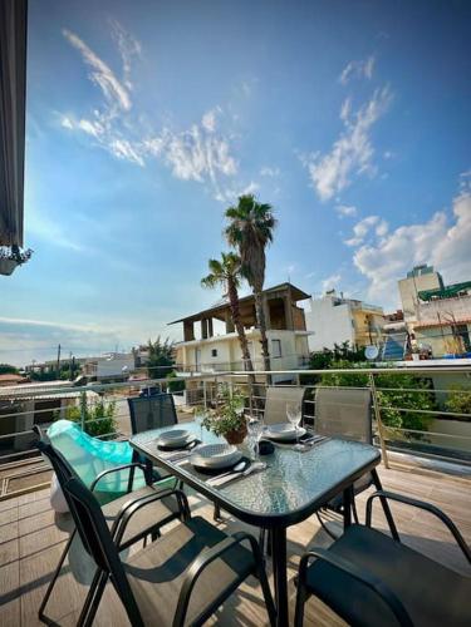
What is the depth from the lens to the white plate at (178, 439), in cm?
177.3
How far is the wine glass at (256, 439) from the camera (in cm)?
165.6
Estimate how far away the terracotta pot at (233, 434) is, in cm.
159.9
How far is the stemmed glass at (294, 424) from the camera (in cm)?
175.6
